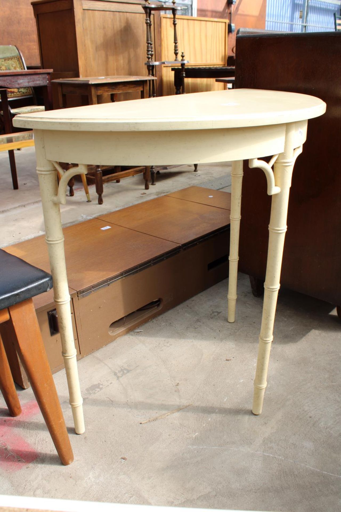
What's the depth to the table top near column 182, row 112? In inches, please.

The camera is 60.9 in from the table top near column 182, row 112.

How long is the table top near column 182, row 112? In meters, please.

Around 0.713 m long.

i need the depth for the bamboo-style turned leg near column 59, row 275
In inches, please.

Estimated at 66.4 in.

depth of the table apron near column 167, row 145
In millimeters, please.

Its depth is about 1489 mm.

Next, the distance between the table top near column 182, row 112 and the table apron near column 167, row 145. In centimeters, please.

Approximately 10.8 cm.

